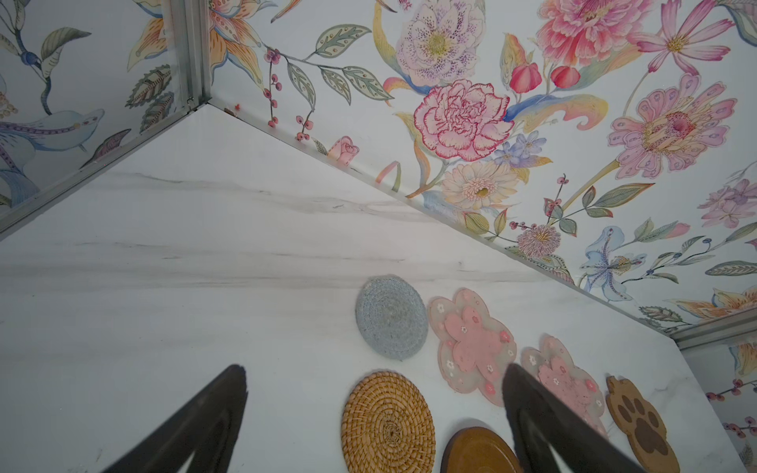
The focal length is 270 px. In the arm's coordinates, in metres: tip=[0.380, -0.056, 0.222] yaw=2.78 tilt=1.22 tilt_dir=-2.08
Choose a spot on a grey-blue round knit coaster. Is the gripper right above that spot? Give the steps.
Grey-blue round knit coaster: at (390, 309)
Spot straight below the gripper: (281, 444)
Gap right in the picture ≈ 0.112 m
Gap up in the picture ≈ 0.140 m
Picture right, in the arm's axes = (cos(yaw), sin(yaw)) = (cos(2.78), sin(2.78)) = (-0.935, 0.354)
Picture up, in the arm's axes = (-sin(yaw), cos(yaw)) = (-0.354, -0.935)
Move = gap right * picture right + gap up * picture up = 0.112 * (-0.935, 0.354) + 0.140 * (-0.354, -0.935) = (-0.154, -0.091) m
New position = tip + move = (0.380, -0.056) + (-0.154, -0.091) = (0.226, -0.147) m
Length of the move = sqrt((-0.154)^2 + (-0.091)^2) = 0.179 m
Lined up (within 0.02 m)? 0.179 >= 0.02, so no
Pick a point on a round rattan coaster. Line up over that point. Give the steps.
Round rattan coaster: at (387, 424)
Spot straight below the gripper: (281, 444)
Gap right in the picture ≈ 0.104 m
Gap up in the picture ≈ 0.018 m
Picture right, in the arm's axes = (cos(yaw), sin(yaw)) = (cos(2.78), sin(2.78)) = (-0.935, 0.354)
Picture up, in the arm's axes = (-sin(yaw), cos(yaw)) = (-0.354, -0.935)
Move = gap right * picture right + gap up * picture up = 0.104 * (-0.935, 0.354) + 0.018 * (-0.354, -0.935) = (-0.104, 0.020) m
New position = tip + move = (0.380, -0.056) + (-0.104, 0.020) = (0.276, -0.036) m
Length of the move = sqrt((-0.104)^2 + 0.020^2) = 0.106 m
Lined up before moving (within 0.02 m)? 0.106 >= 0.02, so no
